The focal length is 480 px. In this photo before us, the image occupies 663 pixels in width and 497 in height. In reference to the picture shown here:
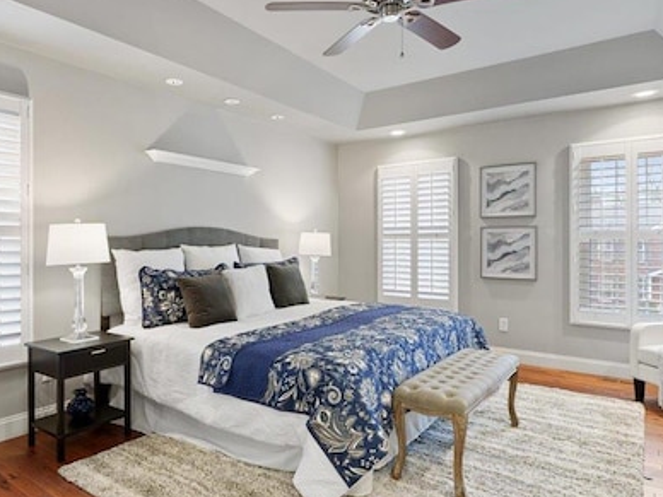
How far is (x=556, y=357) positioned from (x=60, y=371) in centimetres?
457

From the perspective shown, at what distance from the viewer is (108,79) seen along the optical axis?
367cm

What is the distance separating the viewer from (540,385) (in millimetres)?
4535

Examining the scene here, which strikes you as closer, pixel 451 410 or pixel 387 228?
pixel 451 410

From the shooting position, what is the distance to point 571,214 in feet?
16.5

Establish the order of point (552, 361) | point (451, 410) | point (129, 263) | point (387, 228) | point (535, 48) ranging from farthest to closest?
point (387, 228) → point (552, 361) → point (535, 48) → point (129, 263) → point (451, 410)

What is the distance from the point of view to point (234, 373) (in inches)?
107

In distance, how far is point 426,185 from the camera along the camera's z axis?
5809 mm

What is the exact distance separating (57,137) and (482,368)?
3.30 metres

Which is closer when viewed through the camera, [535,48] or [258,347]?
[258,347]

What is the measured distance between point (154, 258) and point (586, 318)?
4.14m

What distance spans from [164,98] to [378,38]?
1.89 meters

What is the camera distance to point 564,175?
16.7 feet

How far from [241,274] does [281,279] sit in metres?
0.52

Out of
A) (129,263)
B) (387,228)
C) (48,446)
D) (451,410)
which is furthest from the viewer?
(387,228)

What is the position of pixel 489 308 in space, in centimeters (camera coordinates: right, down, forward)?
(172, 66, 553)

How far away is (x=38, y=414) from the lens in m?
3.23

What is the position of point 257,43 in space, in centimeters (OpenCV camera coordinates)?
(-61, -166, 386)

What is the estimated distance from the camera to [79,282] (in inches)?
125

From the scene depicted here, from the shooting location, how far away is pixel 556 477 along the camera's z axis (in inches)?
110

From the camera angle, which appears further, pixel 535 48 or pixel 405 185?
pixel 405 185

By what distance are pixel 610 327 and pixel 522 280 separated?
891 mm

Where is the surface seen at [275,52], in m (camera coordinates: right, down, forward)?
(-0.48, -1.67, 4.06)
